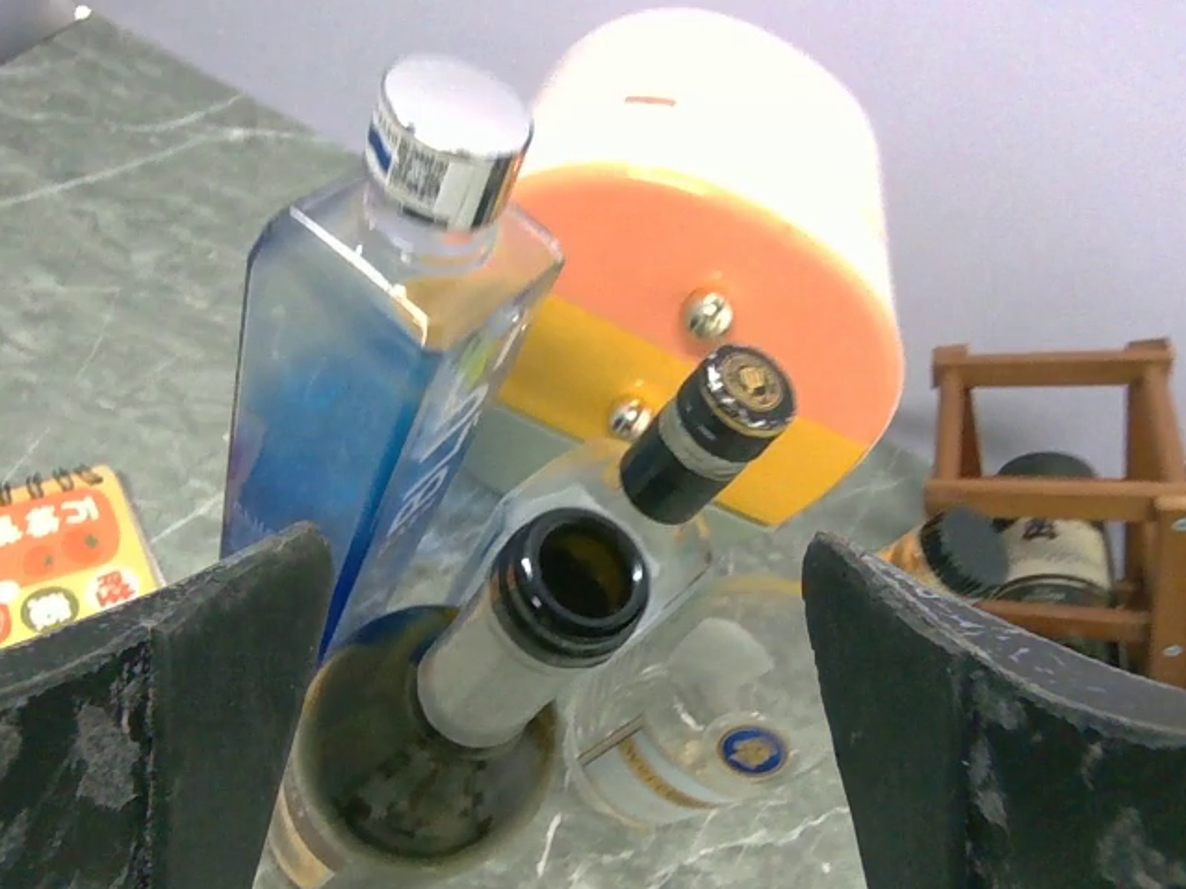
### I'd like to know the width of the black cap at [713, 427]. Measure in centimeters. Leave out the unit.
3.0

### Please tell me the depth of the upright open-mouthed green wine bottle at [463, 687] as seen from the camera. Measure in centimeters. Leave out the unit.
16.9

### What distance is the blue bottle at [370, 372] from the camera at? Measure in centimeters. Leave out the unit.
19.9

